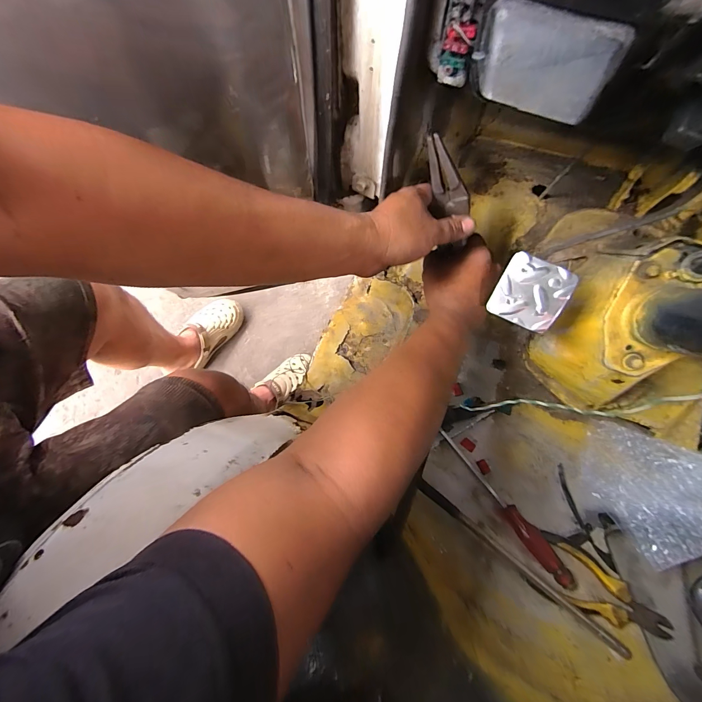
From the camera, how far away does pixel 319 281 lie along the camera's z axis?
109.0cm

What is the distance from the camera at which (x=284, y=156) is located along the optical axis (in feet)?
1.12

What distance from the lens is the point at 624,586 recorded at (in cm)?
39.0

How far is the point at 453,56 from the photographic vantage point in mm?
268

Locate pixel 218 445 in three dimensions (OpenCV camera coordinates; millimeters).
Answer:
(-132, 95, 329)

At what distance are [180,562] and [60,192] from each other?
214 millimetres

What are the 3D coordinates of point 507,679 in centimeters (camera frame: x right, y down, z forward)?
(15.6, 32.8, 32.8)

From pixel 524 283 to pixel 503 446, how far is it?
235mm

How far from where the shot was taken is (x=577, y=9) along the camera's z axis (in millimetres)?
184

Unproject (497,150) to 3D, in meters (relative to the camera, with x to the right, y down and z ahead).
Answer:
(0.228, -0.312, 0.511)

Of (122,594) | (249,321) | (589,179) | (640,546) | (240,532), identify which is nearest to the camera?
(122,594)

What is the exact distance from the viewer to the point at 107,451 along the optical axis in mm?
355

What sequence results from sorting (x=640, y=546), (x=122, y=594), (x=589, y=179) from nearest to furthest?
1. (x=122, y=594)
2. (x=640, y=546)
3. (x=589, y=179)

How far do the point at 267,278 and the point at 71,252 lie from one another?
0.445ft

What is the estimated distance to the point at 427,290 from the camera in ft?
1.34

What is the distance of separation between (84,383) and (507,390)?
69.3 cm

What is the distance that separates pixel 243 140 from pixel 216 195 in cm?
11.9

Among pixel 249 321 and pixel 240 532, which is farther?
pixel 249 321

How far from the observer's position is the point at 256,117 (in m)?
0.30

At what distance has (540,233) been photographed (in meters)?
0.48

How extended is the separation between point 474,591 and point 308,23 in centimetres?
60.1

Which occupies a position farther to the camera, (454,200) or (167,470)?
(454,200)

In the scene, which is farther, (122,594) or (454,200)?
(454,200)
